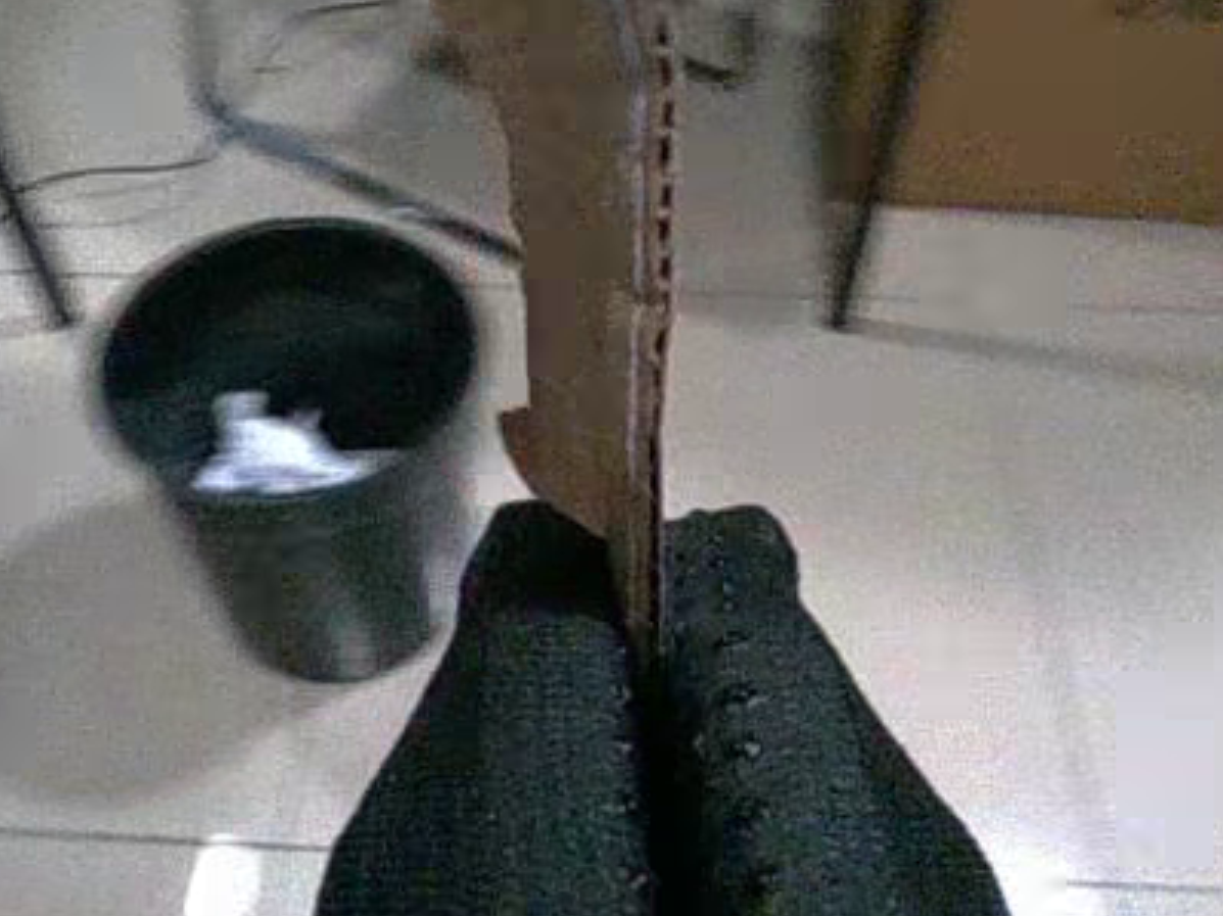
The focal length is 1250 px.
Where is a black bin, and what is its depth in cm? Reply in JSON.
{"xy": [332, 320], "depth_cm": 88.4}
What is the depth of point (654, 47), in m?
0.063
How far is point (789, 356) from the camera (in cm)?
107.3
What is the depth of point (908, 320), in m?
1.098
